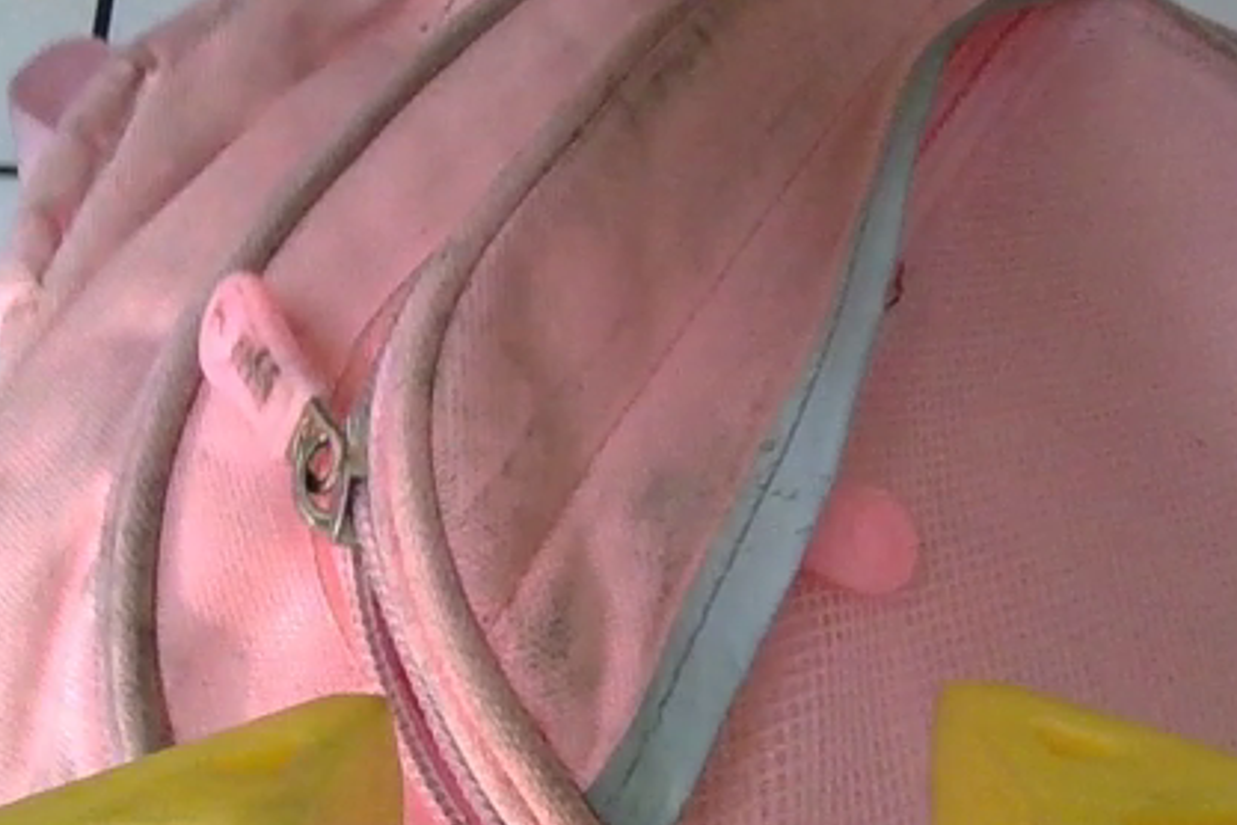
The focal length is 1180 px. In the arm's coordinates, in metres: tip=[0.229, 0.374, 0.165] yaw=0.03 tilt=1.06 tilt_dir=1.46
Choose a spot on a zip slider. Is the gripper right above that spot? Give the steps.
Zip slider: pixel (318, 461)
Where the gripper would land: (606, 803)
Gap right in the image ≈ -0.031 m
Gap up in the image ≈ 0.034 m
Image right, in the arm's axes = (cos(yaw), sin(yaw)) = (cos(0.03), sin(0.03)) = (1.000, 0.030)
Image up, in the arm's axes = (-sin(yaw), cos(yaw)) = (-0.030, 1.000)
Move = gap right · image right + gap up · image up = -0.031 · (1.000, 0.030) + 0.034 · (-0.030, 1.000) = (-0.032, 0.033) m
Goal = tip + move = (0.229, 0.374) + (-0.032, 0.033) = (0.197, 0.407) m
Distance to move = √((-0.032)² + 0.033²) = 0.046 m
Lined up (within 0.02 m)? 0.046 ≥ 0.02, so no
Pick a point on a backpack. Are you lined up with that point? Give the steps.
Backpack: pixel (1110, 366)
Where the gripper would land: (606, 803)
Gap right in the image ≈ 0.089 m
Gap up in the image ≈ 0.074 m
Image right, in the arm's axes = (cos(yaw), sin(yaw)) = (cos(0.03), sin(0.03)) = (1.000, 0.030)
Image up, in the arm's axes = (-sin(yaw), cos(yaw)) = (-0.030, 1.000)
Move = gap right · image right + gap up · image up = 0.089 · (1.000, 0.030) + 0.074 · (-0.030, 1.000) = (0.087, 0.077) m
Goal = tip + move = (0.229, 0.374) + (0.087, 0.077) = (0.316, 0.451) m
Distance to move = √(0.087² + 0.077²) = 0.116 m
Lined up (within 0.02 m)? 0.116 ≥ 0.02, so no
